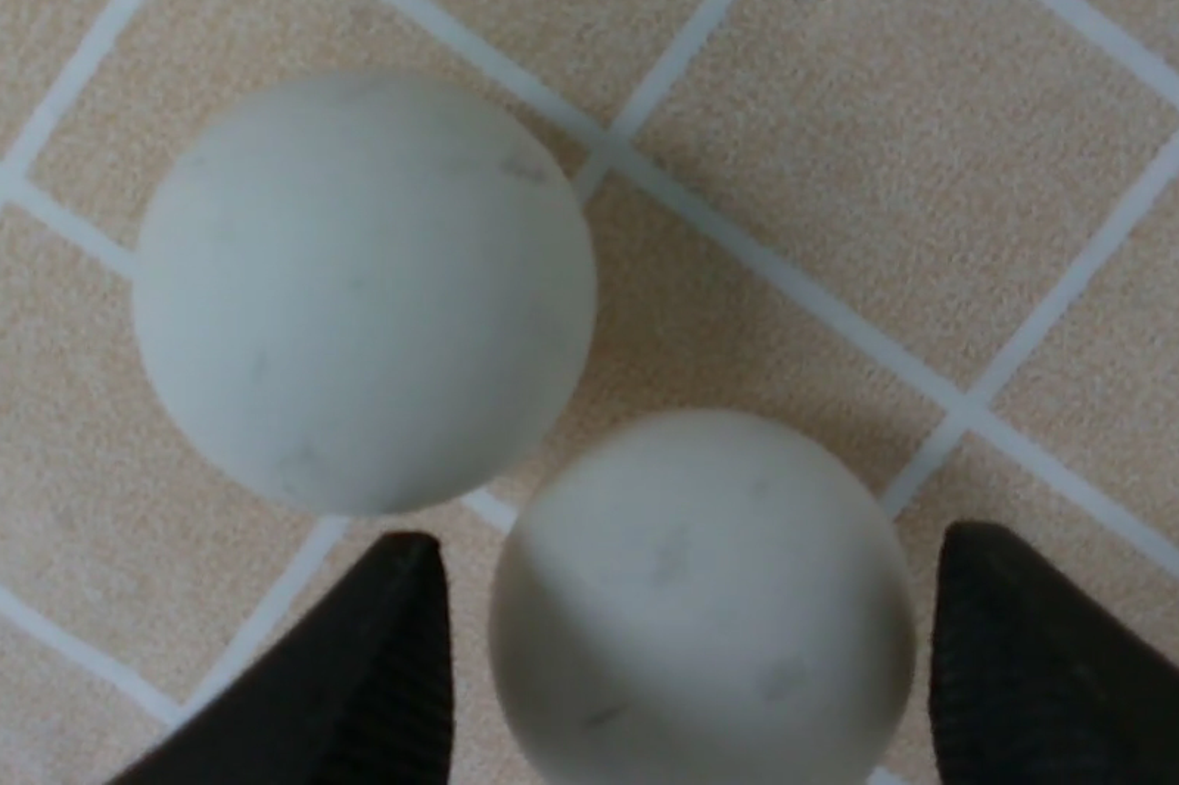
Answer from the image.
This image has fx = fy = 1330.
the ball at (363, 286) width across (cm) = 3.8
